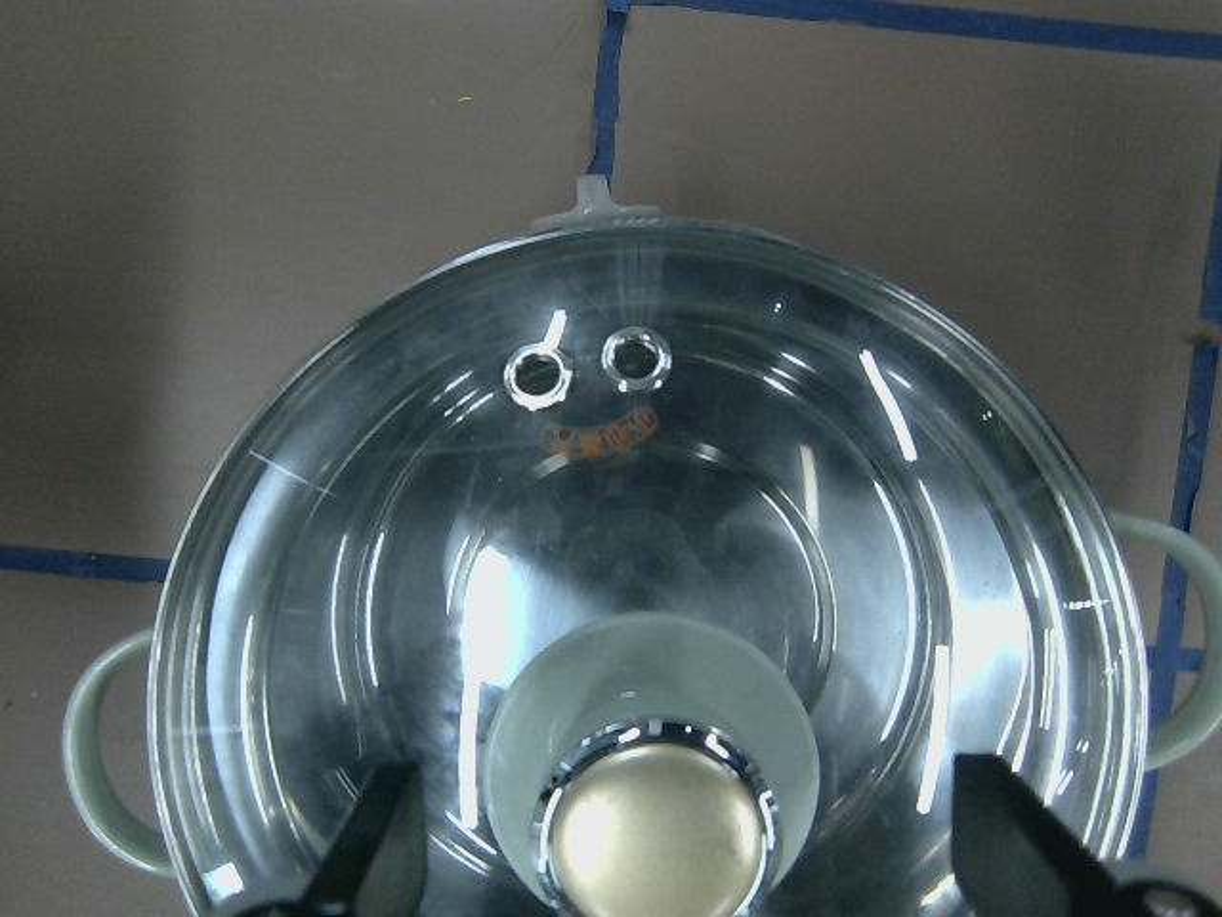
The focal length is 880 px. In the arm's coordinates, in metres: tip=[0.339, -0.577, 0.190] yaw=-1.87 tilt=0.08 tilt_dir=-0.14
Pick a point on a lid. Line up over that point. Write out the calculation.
Lid: at (608, 449)
Spot straight below the gripper: (682, 784)
Error right in the image ≈ -0.015 m
Error up in the image ≈ 0.060 m
Image right, in the arm's axes = (cos(yaw), sin(yaw)) = (cos(-1.87), sin(-1.87)) = (-0.295, -0.956)
Image up, in the arm's axes = (-sin(yaw), cos(yaw)) = (0.956, -0.295)
Move = error right × image right + error up × image up = -0.015 × (-0.295, -0.956) + 0.060 × (0.956, -0.295) = (0.062, -0.003) m
Target = tip + move = (0.339, -0.577) + (0.062, -0.003) = (0.401, -0.580) m
Distance to move = √(0.062² + (-0.003)²) = 0.062 m
Lined up already (within 0.02 m)? 0.062 ≥ 0.02, so no
